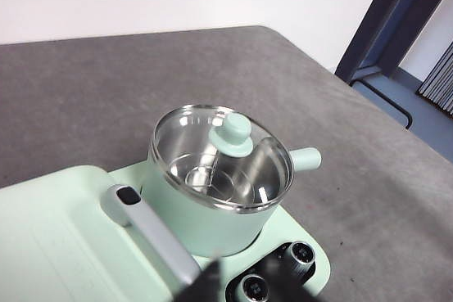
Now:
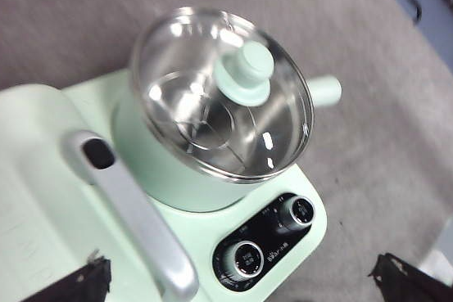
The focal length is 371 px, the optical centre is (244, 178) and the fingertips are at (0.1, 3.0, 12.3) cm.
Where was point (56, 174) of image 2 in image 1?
[98, 220]
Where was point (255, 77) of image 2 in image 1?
[238, 133]
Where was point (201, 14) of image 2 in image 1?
[197, 107]
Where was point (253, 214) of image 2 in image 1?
[259, 259]
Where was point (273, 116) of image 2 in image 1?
[260, 168]
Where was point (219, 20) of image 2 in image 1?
[211, 113]
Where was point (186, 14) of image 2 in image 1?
[188, 110]
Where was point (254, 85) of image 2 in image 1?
[240, 142]
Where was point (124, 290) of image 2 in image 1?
[148, 301]
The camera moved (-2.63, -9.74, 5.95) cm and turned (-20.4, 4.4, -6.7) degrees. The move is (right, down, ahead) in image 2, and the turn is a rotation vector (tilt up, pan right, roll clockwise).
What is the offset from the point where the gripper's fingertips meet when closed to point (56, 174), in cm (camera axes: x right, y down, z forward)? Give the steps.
Same point in image 1: (98, 220)
Lens distortion: small
Corrected for the turn = (98, 220) rotated by (20.4, -4.4, 6.7) degrees = (62, 65)
Shift in y = 65 - 174 = -109 px
Pixels from centre = 65 - 178 = -113 px
Depth = (focal length * move down - pixels from centre * move ahead) / shift = (371 * (-9.74) - (-113) * 5.95) / (-109) = (-3613.54 - (-672.35)) / (-109) = -2941.19 / (-109) = 27.0 cm
Right of the camera = (x - centre x) * depth / focal length = (56 - 244) * 27.0 / 371 = -13.7 cm
Down from the camera = (y - centre y) * depth / focal length = (174 - 178) * 27.0 / 371 = -0.3 cm
From the fingertips = (right, down, depth) - fingertips = (-13.7, -0.3, 27.0) - (0.1, 3.0, 12.3) = (-13.8, -3.3, 14.7) cm
Would closing now pinch that exact spot? no
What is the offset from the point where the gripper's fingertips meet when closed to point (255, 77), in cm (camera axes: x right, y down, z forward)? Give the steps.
Same point in image 1: (238, 133)
Lens distortion: small
Corrected for the turn = (238, 133) rotated by (20.4, -4.4, 6.7) degrees = (221, -16)
Shift in y = -16 - 77 = -93 px
Pixels from centre = -16 - 178 = -194 px
Depth = (focal length * move down - pixels from centre * move ahead) / shift = (371 * (-9.74) - (-194) * 5.95) / (-93) = (-3613.54 - (-1154.3)) / (-93) = -2459.24 / (-93) = 26.4 cm
Right of the camera = (x - centre x) * depth / focal length = (255 - 244) * 26.4 / 371 = 0.8 cm
Down from the camera = (y - centre y) * depth / focal length = (77 - 178) * 26.4 / 371 = -7.2 cm
From the fingertips = (right, down, depth) - fingertips = (0.8, -7.2, 26.4) - (0.1, 3.0, 12.3) = (0.7, -10.2, 14.1) cm
Would closing now pinch that exact spot? no
